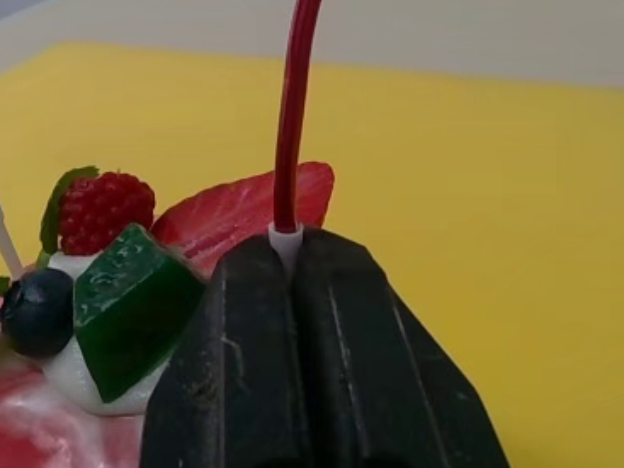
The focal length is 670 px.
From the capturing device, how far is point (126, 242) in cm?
11.2

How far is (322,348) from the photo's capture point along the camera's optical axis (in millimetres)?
71

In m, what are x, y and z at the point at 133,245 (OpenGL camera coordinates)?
(-0.030, -0.002, -0.111)

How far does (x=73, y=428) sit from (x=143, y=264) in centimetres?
2.9

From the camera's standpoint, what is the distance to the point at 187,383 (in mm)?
66

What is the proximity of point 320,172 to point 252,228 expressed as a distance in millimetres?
18

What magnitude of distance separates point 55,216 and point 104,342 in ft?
0.112

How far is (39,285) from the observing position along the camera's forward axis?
112mm

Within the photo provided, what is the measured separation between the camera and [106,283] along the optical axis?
10.8 centimetres

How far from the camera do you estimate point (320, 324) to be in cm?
7.4

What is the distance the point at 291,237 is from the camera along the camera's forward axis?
0.096 meters

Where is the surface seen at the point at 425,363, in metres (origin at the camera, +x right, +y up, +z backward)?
(0.011, -0.013, -0.071)

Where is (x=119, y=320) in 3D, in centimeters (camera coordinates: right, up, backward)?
(-3.1, -1.4, -10.5)

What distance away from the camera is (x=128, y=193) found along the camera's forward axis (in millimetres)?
127

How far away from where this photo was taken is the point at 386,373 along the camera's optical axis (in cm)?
6.8
